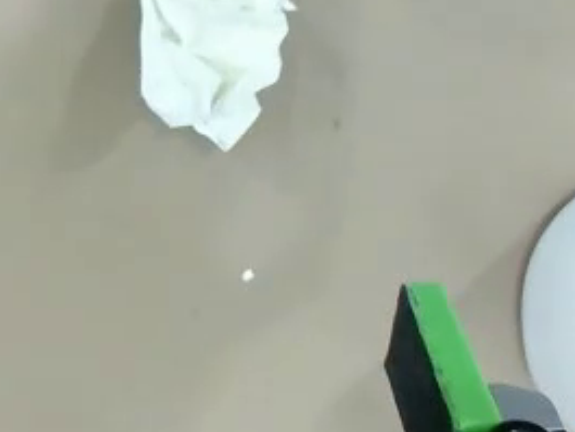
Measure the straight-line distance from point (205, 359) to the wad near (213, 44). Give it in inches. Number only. 6
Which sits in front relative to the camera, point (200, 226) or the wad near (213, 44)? wad near (213, 44)
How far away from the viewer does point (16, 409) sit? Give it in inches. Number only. 13
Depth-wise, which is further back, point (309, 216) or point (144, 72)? point (309, 216)
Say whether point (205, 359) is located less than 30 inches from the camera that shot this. yes
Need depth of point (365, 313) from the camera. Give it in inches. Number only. 13
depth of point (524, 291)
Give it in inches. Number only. 14
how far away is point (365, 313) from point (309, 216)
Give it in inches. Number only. 2
